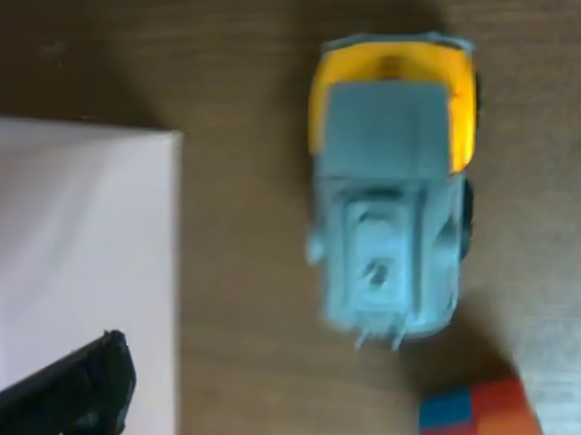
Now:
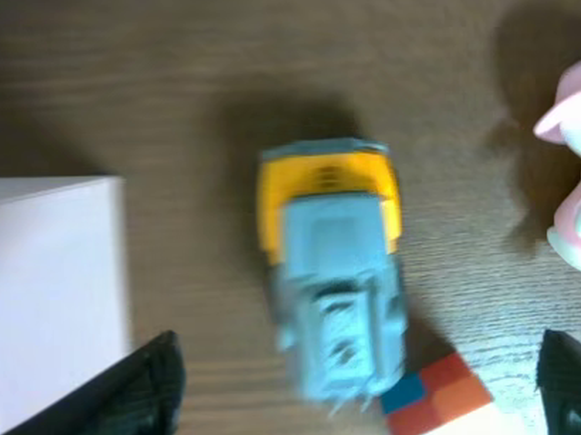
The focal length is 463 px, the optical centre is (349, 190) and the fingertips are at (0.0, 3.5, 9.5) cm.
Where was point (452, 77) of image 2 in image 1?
[558, 50]
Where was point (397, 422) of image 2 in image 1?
out of view
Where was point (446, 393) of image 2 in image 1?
[496, 421]
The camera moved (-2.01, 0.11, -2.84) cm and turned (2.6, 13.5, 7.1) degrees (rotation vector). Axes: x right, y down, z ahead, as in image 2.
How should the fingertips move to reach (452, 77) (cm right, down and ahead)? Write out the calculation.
Match in image 1: (558, 50)
Lens distortion: small
Corrected for the turn = (558, 50) rotated by (-2.6, -13.5, -7.1) degrees = (420, 65)
Disparity in x = 420 - 452 = -32 px
Pixels from centre = 420 - 349 = 71 px
Depth = (focal length × move right - pixels from centre × move ahead) / disparity = (463 × (-2.01) - 71 × (-2.84)) / (-32) = (-930.63 - (-201.64)) / (-32) = -728.99 / (-32) = 22.8 cm
Right of the camera = (x - centre x) × depth / focal length = (452 - 349) × 22.8 / 463 = 5.1 cm
Down from the camera = (y - centre y) × depth / focal length = (77 - 190) × 22.8 / 463 = -5.6 cm
From the fingertips = (right, down, depth) - fingertips = (5.1, -5.6, 22.8) - (0.0, 3.5, 9.5) = (5.1, -9.1, 13.3) cm
If I closed now, would that point be between the fingertips? no
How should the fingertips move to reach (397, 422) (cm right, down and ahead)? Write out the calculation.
Match in image 1: out of view, so can't triangulate
Depth ≈ 21.5 cm
Right of the camera = (x - centre x) × depth / focal length = (397 - 349) × 21.5 / 463 = 2.2 cm
Down from the camera = (y - centre y) × depth / focal length = (422 - 190) × 21.5 / 463 = 10.8 cm
From the fingertips = (right, down, depth) - fingertips = (2.2, 10.8, 21.5) - (0.0, 3.5, 9.5) = (2.2, 7.3, 12.0) cm
If I closed now, would that point be between the fingertips? no
